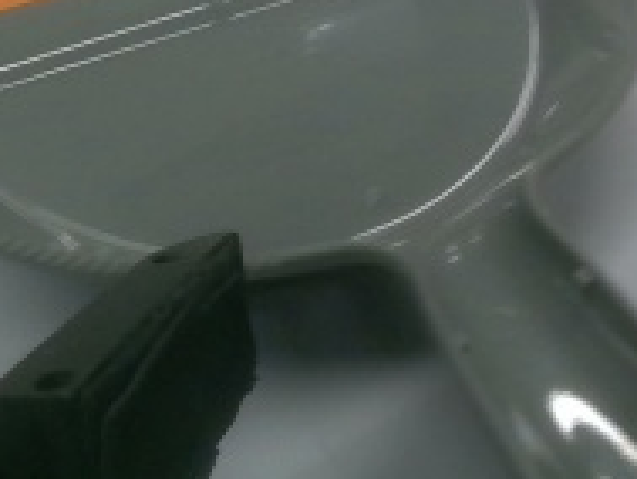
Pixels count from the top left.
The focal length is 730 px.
Tell me if the spot at pixel (x=305, y=207) is beyond 20in from the camera. Answer: nope
what depth is the spot at pixel (x=190, y=197) at Answer: 6.8in
How far is the spot at pixel (x=187, y=473) away from the spot at pixel (x=82, y=436)? Answer: 0.7in
What's the range from the camera to the spot at pixel (x=453, y=96)? Answer: 7.3in
Find the distance between the spot at pixel (x=45, y=1) and the camera. Answer: 8.5in
